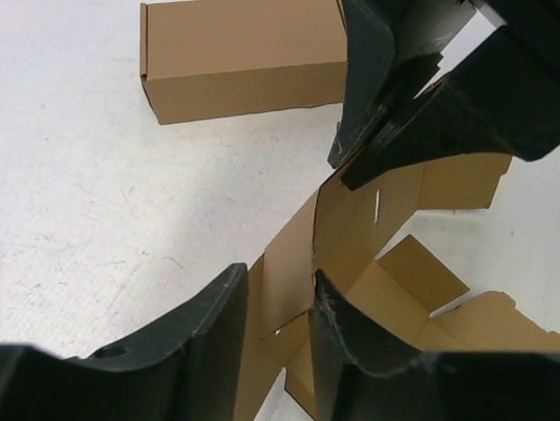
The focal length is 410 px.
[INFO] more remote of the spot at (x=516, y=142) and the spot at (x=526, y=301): the spot at (x=526, y=301)
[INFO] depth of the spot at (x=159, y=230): 0.332 m
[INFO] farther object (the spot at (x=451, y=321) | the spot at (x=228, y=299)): the spot at (x=451, y=321)
